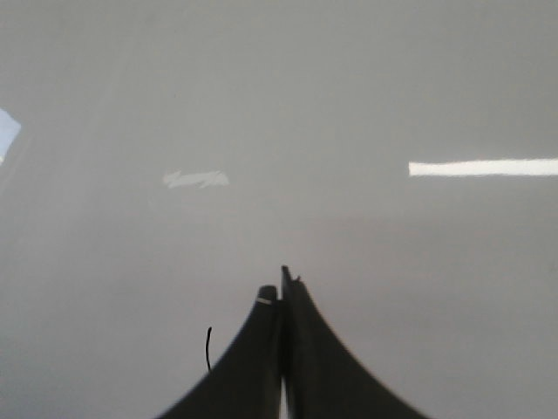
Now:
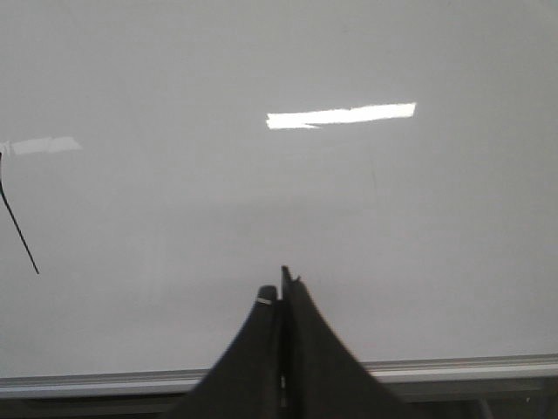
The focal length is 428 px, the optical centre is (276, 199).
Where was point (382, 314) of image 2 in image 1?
out of view
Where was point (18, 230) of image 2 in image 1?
hidden
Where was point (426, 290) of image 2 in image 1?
out of view
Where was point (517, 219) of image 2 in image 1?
out of view
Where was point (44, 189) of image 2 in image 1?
hidden
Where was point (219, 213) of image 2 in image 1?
out of view
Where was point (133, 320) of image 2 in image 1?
out of view
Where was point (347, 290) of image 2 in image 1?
out of view
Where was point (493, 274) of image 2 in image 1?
out of view
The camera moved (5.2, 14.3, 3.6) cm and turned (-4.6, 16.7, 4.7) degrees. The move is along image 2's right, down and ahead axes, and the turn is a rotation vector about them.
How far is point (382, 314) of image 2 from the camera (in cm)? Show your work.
In image 1: out of view, so can't triangulate
Depth: about 36.3 cm
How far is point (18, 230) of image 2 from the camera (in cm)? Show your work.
In image 1: hidden, so can't triangulate
Depth: about 36.7 cm
